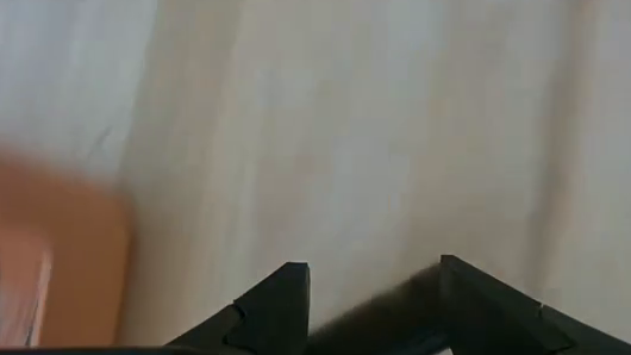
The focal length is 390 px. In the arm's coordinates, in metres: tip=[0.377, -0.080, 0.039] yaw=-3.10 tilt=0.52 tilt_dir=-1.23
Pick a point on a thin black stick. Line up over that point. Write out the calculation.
Thin black stick: pixel (369, 334)
Spot straight below the gripper: (381, 266)
Error right in the picture: about -0.006 m
Error up in the picture: about -0.027 m
Picture right, in the arm's axes = (cos(yaw), sin(yaw)) = (cos(-3.10), sin(-3.10)) = (-0.999, -0.042)
Picture up, in the arm's axes = (-sin(yaw), cos(yaw)) = (0.042, -0.999)
Move = error right * picture right + error up * picture up = -0.006 * (-0.999, -0.042) + (-0.027) * (0.042, -0.999) = (0.005, 0.027) m
Target = tip + move = (0.377, -0.080) + (0.005, 0.027) = (0.382, -0.053) m
Length of the move = sqrt(0.005^2 + 0.027^2) = 0.027 m
Lined up before moving (within 0.02 m)? 0.027 >= 0.02, so no
